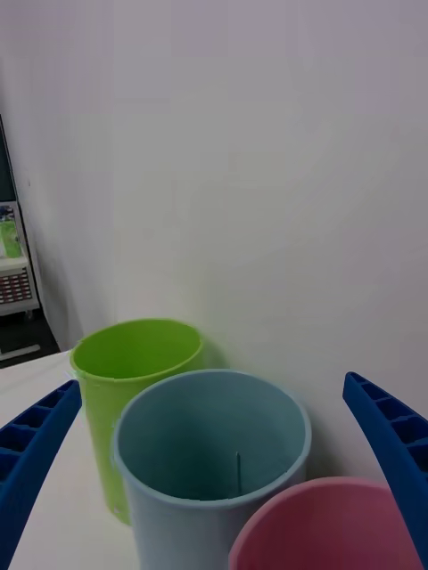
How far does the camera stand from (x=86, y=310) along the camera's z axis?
1.272 metres

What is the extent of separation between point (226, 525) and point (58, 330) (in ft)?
8.116

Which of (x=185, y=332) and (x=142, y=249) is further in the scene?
(x=142, y=249)

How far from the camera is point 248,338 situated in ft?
1.314

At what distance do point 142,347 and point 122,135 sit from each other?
14.38 inches

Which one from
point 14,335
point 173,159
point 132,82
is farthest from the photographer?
point 14,335

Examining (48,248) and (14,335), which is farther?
(14,335)

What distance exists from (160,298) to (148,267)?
6.2 cm

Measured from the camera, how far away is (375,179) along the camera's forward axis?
23.1 cm

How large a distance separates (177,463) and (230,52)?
0.425 m

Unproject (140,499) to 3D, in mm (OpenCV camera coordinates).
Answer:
(-49, 149, 243)

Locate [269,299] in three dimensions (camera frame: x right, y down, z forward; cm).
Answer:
(6.0, 1.2, 35.3)

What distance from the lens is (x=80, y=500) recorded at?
0.482 metres

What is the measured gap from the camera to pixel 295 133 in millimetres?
281

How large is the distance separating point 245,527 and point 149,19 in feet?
1.814

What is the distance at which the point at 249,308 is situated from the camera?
1.266ft

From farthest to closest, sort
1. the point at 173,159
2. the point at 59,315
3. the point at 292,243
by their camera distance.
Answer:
1. the point at 59,315
2. the point at 173,159
3. the point at 292,243

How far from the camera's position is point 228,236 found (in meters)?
0.392

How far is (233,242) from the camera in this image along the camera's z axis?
1.272ft

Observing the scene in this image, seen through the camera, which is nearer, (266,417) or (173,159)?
(266,417)

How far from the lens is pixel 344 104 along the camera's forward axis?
239 millimetres

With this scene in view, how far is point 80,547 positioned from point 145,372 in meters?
0.226

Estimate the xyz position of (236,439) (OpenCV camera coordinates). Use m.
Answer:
(0.029, 0.167, 0.383)
